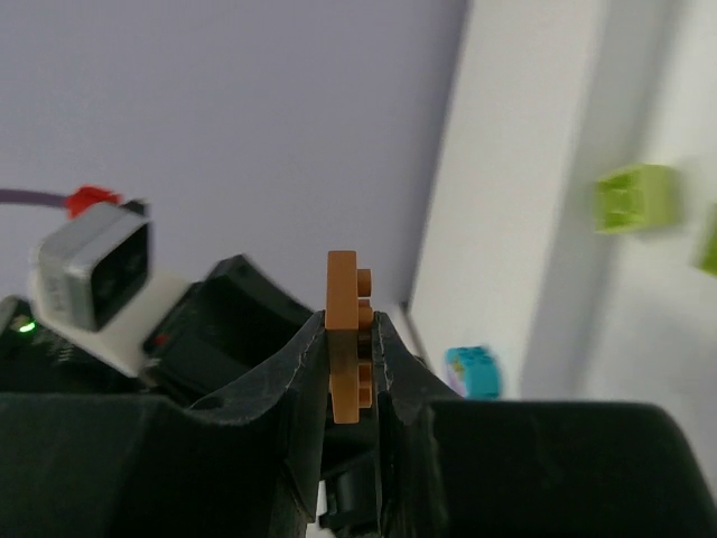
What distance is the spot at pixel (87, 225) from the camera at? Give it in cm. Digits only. 18.1
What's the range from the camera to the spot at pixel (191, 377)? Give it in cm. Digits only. 19.0
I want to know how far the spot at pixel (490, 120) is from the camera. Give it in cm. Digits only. 41.9
